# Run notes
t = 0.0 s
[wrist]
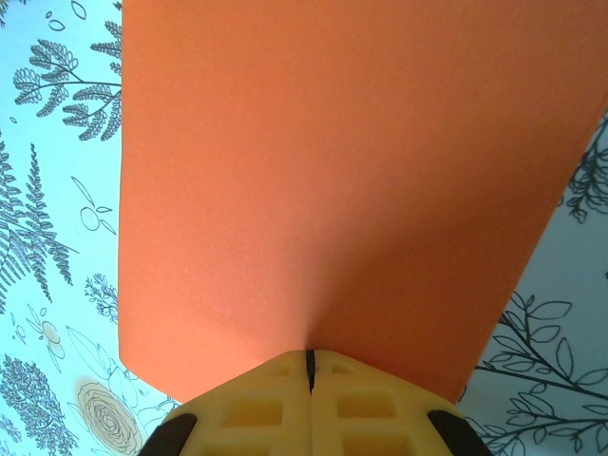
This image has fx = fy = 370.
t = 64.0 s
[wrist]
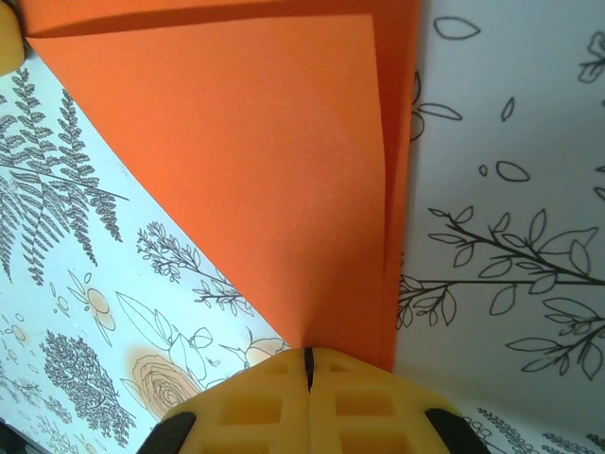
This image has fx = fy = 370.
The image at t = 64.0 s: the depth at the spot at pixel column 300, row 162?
The depth is 2.8 inches.
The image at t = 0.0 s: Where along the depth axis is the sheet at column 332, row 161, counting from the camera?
I'd estimate 2.8 inches.
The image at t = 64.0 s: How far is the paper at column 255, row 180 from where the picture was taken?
Roughly 3.1 inches.
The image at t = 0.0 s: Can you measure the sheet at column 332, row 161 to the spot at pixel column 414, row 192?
approx 0.7 inches
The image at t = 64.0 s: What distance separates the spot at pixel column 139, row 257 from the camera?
The camera is 4.3 inches from the spot at pixel column 139, row 257.
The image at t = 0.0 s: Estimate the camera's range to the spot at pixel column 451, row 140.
Approximately 2.5 inches.
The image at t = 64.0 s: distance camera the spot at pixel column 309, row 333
The spot at pixel column 309, row 333 sits about 3.5 inches away.
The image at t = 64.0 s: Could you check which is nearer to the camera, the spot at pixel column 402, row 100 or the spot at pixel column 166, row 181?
The spot at pixel column 402, row 100 is nearer.
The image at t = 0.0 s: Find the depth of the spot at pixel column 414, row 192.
The camera is 2.7 inches from the spot at pixel column 414, row 192.
